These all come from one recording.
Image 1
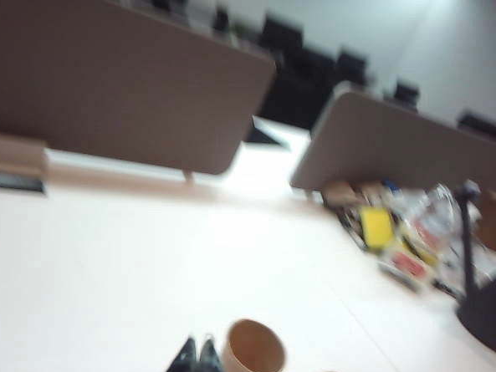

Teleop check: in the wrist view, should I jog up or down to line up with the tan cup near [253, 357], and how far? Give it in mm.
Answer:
Down: 305 mm
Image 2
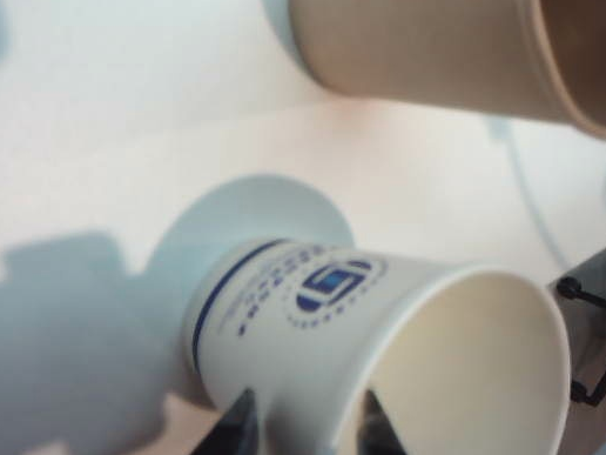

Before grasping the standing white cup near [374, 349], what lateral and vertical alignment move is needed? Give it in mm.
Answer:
Right: 12 mm / up: 11 mm
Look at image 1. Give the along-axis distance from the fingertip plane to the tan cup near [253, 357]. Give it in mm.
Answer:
About 244 mm
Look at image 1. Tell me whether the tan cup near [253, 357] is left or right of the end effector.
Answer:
Right
